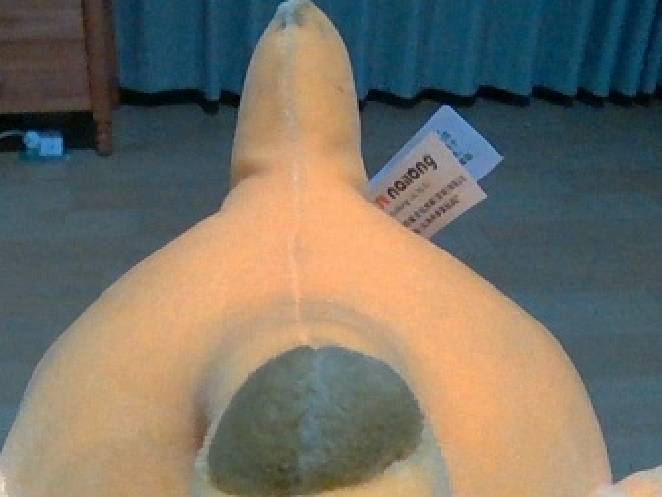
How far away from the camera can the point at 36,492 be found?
12.7cm

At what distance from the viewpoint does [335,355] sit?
0.260 feet

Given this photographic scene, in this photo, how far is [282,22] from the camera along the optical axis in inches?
7.90

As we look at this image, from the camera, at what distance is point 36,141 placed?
1.64 meters

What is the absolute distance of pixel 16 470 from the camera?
13.2 cm

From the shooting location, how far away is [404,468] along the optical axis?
0.07 m

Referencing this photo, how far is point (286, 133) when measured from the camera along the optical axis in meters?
0.18

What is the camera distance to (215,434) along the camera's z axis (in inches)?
3.06

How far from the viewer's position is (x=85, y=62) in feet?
5.43
